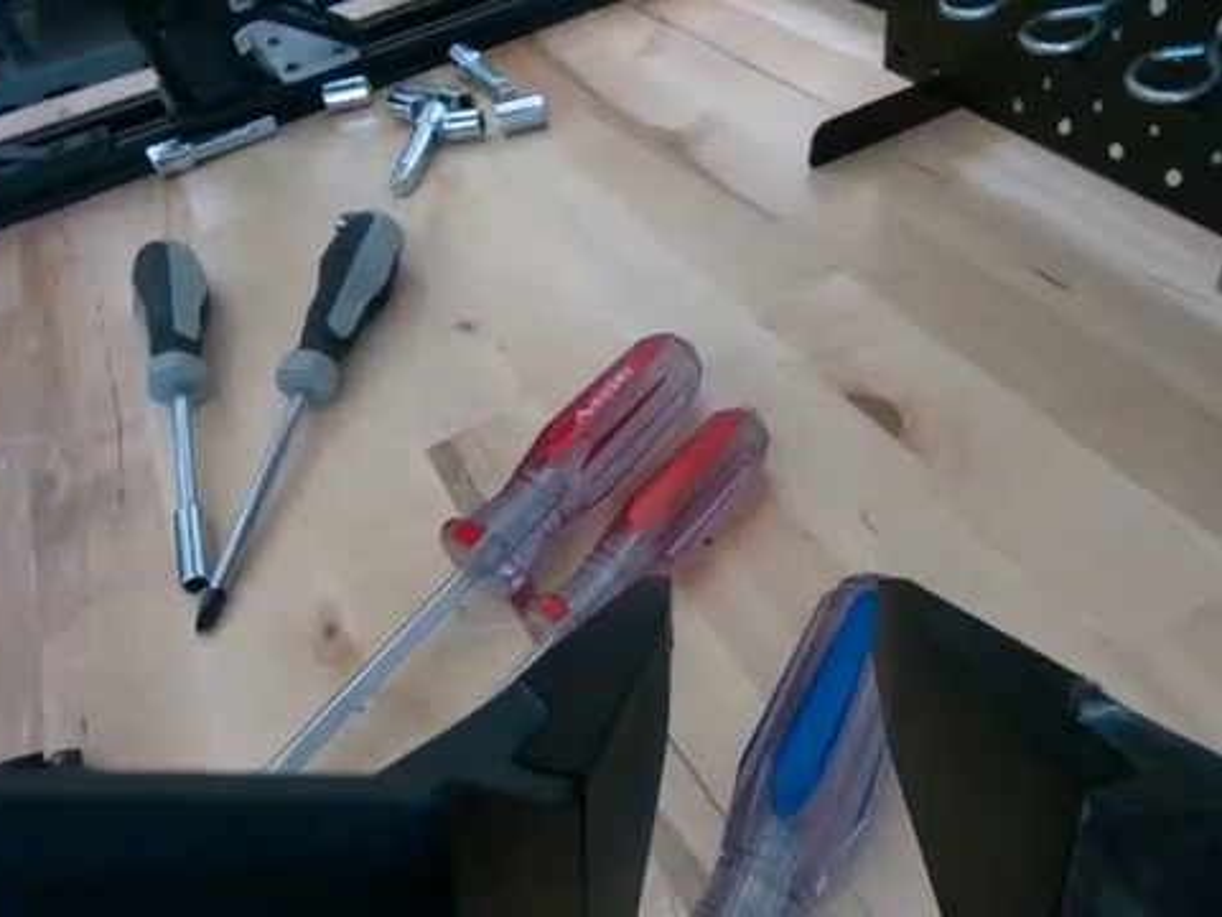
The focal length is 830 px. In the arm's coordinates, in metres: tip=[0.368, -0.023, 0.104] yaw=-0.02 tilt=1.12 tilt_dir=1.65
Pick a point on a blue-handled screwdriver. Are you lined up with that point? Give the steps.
Blue-handled screwdriver: at (810, 714)
Spot straight below the gripper: (834, 830)
Error right in the picture: about -0.002 m
Error up in the picture: about 0.024 m
Picture right, in the arm's axes = (cos(yaw), sin(yaw)) = (cos(-0.02), sin(-0.02)) = (1.000, -0.020)
Picture up, in the arm's axes = (-sin(yaw), cos(yaw)) = (0.020, 1.000)
Move = error right * picture right + error up * picture up = -0.002 * (1.000, -0.020) + 0.024 * (0.020, 1.000) = (-0.002, 0.024) m
Target = tip + move = (0.368, -0.023) + (-0.002, 0.024) = (0.366, 0.001) m
Distance to move = sqrt((-0.002)^2 + 0.024^2) = 0.024 m
Lined up (within 0.02 m)? 0.024 >= 0.02, so no
